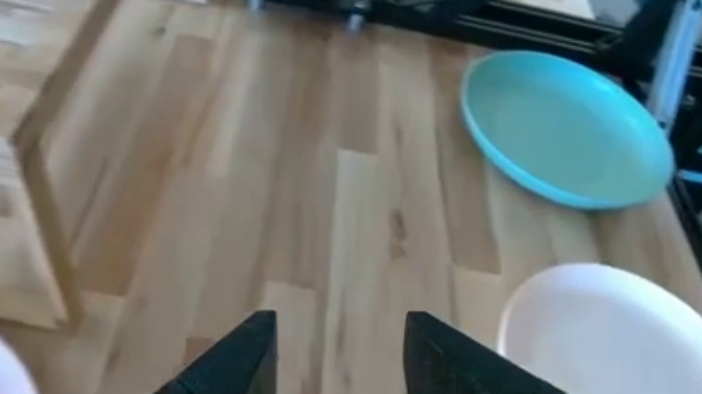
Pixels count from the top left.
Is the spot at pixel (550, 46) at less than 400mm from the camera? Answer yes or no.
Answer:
no
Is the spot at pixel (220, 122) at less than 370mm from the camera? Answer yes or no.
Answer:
no
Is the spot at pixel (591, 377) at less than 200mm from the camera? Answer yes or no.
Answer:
no
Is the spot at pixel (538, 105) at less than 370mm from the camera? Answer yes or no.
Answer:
no
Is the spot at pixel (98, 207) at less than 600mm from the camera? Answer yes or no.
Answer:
yes
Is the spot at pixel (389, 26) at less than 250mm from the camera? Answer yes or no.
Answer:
no
